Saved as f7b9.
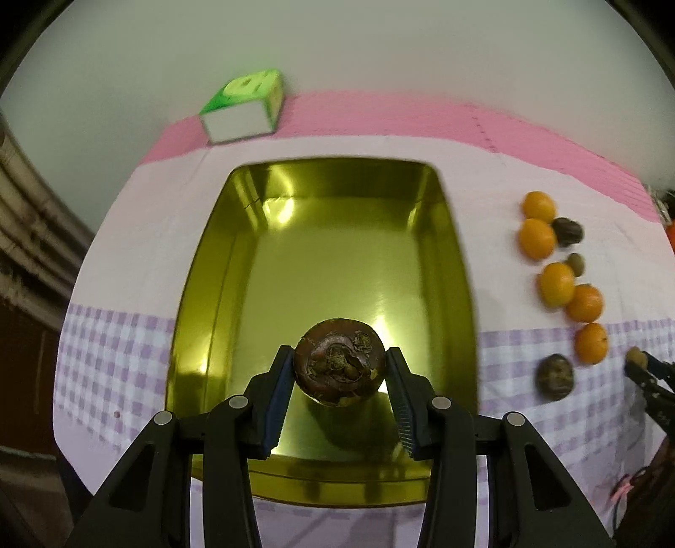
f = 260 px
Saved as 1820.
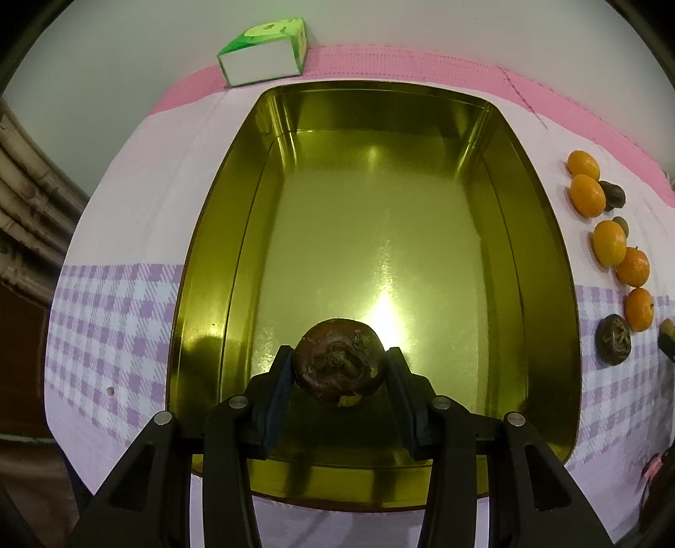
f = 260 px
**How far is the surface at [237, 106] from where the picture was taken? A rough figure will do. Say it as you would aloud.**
twenty-two centimetres

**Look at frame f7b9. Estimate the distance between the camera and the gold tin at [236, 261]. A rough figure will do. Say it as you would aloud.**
twenty-one centimetres

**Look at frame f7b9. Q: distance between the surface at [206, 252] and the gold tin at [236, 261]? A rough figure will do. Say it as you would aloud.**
four centimetres

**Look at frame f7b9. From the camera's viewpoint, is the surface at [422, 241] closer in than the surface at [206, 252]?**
no

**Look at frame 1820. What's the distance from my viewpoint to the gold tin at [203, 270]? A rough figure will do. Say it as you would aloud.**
eleven centimetres

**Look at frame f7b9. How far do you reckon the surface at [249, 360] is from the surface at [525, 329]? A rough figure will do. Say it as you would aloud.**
twenty-two centimetres

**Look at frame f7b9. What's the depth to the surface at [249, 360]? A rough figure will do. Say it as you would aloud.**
seventeen centimetres

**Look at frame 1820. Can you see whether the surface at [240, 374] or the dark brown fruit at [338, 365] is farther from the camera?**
the surface at [240, 374]

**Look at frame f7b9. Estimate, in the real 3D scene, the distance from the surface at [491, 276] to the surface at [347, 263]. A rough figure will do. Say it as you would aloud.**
twelve centimetres

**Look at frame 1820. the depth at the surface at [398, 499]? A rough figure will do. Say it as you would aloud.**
ten centimetres

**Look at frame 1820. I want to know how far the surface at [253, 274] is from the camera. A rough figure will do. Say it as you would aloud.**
fifteen centimetres

